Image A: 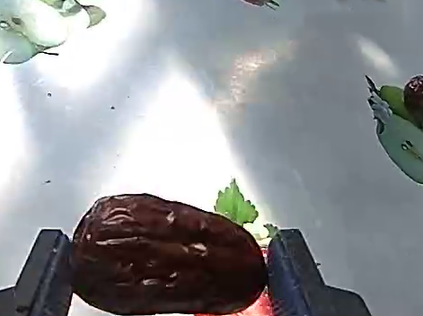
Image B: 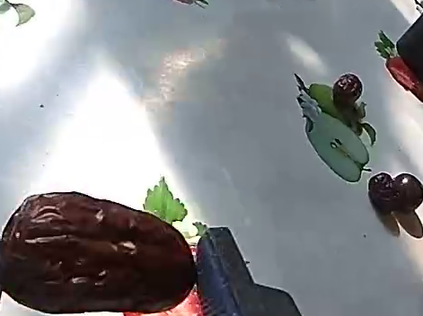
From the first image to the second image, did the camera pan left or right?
right
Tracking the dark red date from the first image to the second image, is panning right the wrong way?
yes
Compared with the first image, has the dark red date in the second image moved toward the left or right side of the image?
left
